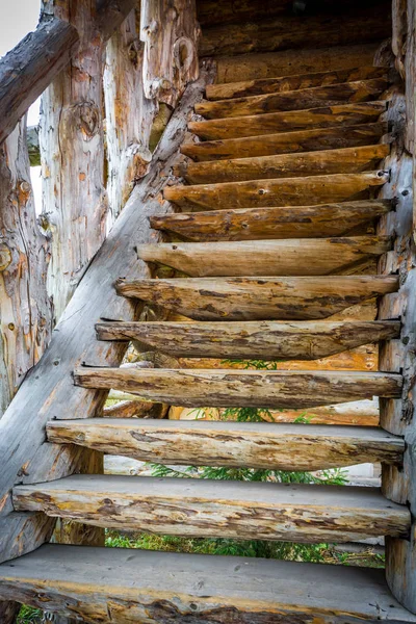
Operator: Could you estimate how far the split log near (219, 509) is from the camera? (in m)
Robot: It's 1.78 m away.
Operator: longest dimension the split log near (219, 509)
(in m)
Robot: I'd put the split log near (219, 509) at 1.03 m.
